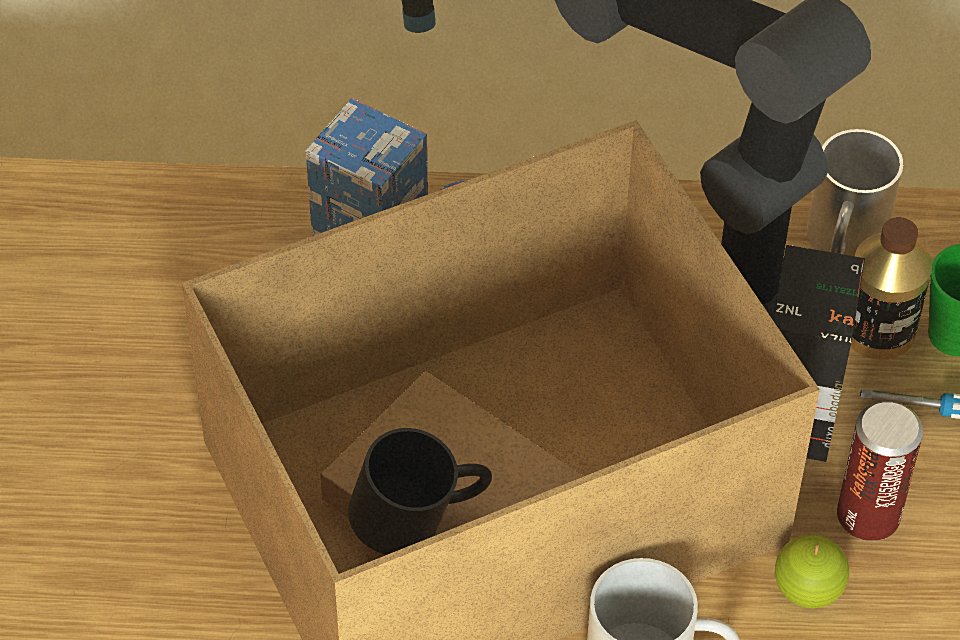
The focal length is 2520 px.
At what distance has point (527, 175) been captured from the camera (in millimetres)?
2050

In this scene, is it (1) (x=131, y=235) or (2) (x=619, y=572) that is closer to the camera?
(2) (x=619, y=572)

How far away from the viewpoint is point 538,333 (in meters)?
2.207

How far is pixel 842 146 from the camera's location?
223.8cm

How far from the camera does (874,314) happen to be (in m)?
2.150

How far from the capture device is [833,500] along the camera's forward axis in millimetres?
2109

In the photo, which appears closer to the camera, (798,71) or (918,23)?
(798,71)

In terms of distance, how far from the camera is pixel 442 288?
6.944 ft

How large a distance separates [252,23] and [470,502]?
760 millimetres

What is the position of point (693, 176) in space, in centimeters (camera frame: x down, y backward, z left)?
(-15.9, -278.6, -23.6)

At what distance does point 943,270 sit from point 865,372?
111mm

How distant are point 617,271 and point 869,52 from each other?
0.364 meters

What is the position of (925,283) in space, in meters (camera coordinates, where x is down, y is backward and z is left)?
(-0.031, -2.130, -0.377)

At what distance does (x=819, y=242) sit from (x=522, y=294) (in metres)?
0.284

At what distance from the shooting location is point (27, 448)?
7.001 ft

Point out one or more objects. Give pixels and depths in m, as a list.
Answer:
- can (879,470): 1.997 m
- bottle (891,290): 2.120 m

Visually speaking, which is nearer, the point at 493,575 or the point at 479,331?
the point at 493,575

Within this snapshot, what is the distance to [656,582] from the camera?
6.486 ft
